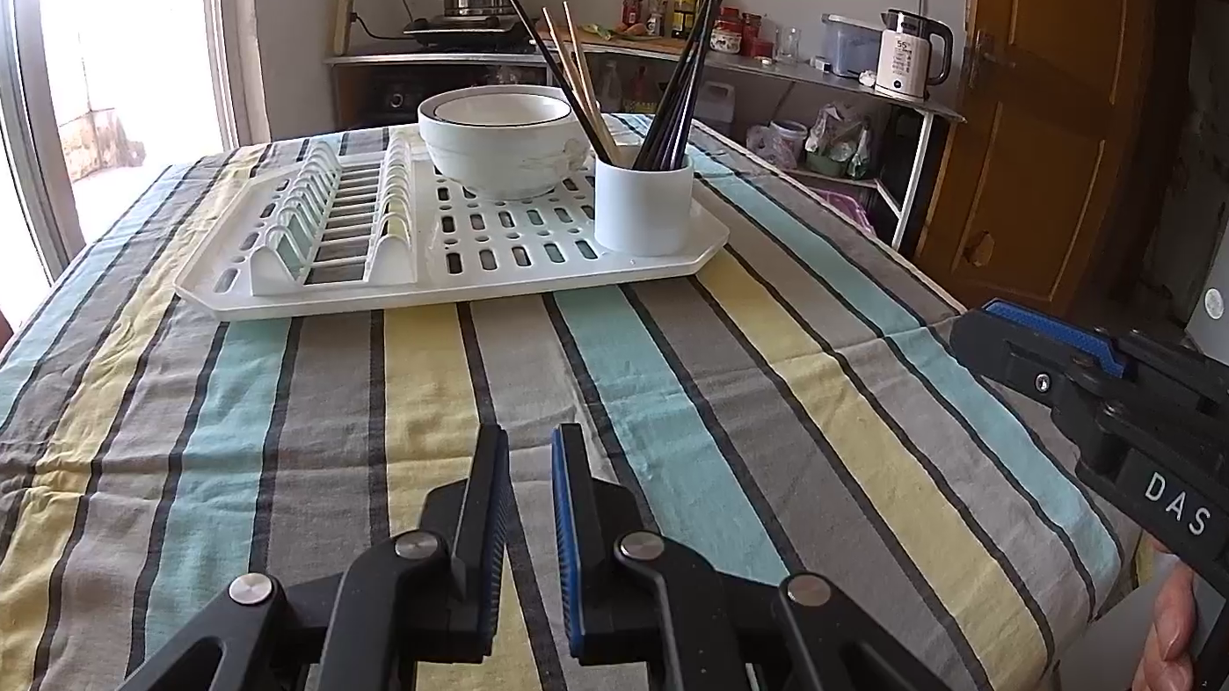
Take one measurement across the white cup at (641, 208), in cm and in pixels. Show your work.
Actual size ≈ 6.6 cm
Edge pixels: (595, 207), (691, 210)
Apparent size = √((691 - 595)² + (210 - 207)²) = 96 px
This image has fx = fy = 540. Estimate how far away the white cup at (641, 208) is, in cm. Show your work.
Distance from the camera = focal length · actual size / apparent size = 540 · 6.6 / 96 = 37.1 cm
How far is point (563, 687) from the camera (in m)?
0.14
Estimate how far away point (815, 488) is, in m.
0.21
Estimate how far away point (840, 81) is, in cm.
121.4
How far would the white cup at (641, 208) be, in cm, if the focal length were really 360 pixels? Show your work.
Distance from the camera = focal length · actual size / apparent size = 360 · 6.6 / 96 = 24.8 cm
